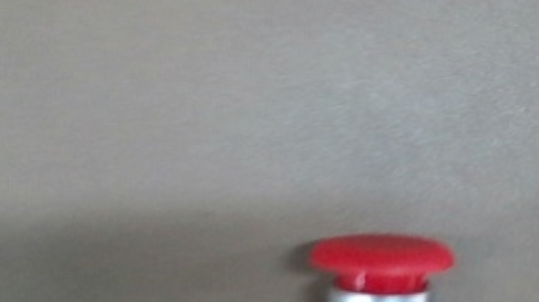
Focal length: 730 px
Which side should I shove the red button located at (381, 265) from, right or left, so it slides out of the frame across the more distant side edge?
Right
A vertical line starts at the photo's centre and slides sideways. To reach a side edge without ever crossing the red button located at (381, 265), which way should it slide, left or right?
Left
